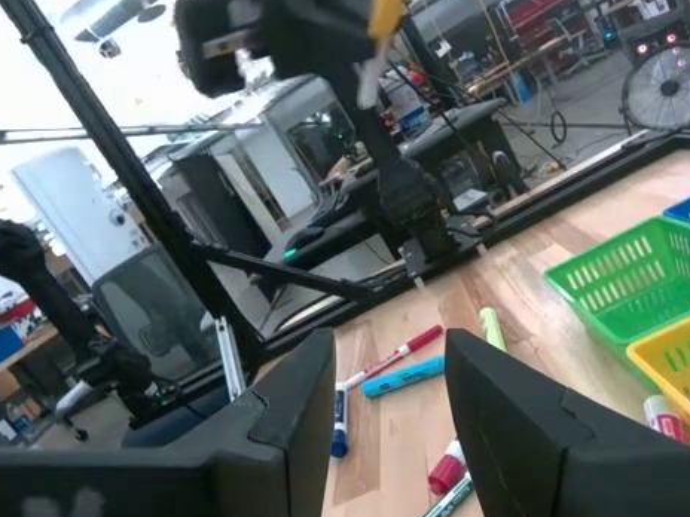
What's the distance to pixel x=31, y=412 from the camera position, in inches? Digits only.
136.3
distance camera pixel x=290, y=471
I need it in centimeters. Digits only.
6.0
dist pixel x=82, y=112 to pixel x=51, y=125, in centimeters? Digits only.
351.6
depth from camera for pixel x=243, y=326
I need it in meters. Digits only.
0.808
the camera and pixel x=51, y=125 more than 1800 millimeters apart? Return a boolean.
true
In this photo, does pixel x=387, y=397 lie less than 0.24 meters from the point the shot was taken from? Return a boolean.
false
